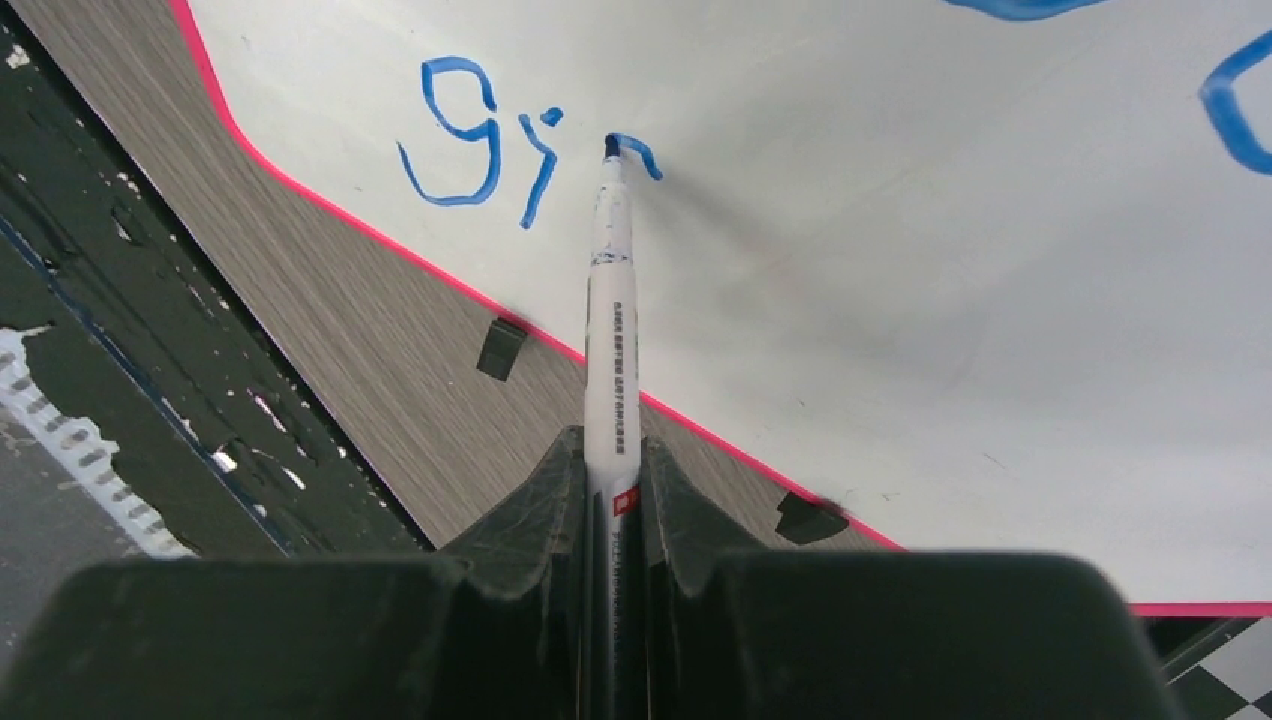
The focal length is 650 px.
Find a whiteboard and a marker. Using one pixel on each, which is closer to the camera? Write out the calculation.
Whiteboard: pixel (951, 191), depth ≈ 11.8 cm
Marker: pixel (611, 663), depth ≈ 9.5 cm
Compare the depths: 9.5 < 11.8
Answer: marker
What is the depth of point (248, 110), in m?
0.215
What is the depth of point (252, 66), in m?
0.192
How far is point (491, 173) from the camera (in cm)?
17.9
